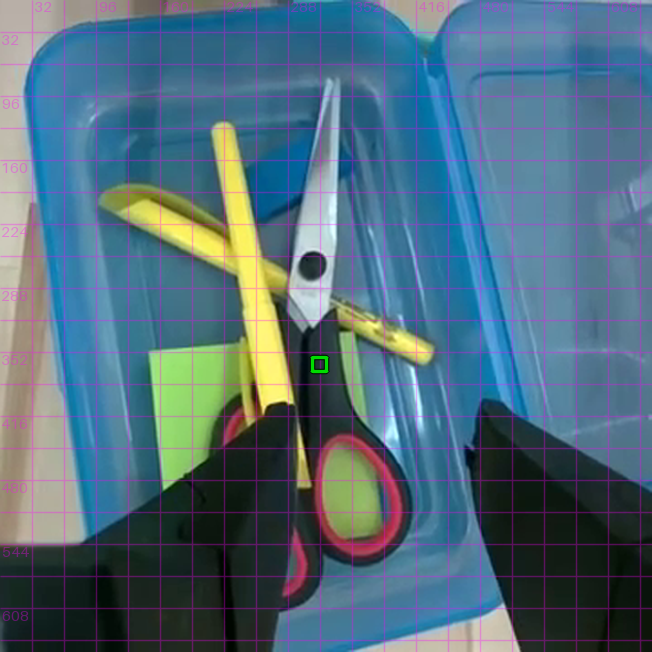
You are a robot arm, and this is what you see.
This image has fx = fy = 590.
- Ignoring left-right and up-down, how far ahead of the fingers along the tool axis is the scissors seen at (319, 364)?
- approx. 9.2 centimeters
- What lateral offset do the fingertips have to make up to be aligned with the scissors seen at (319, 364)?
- 1.3 centimeters left
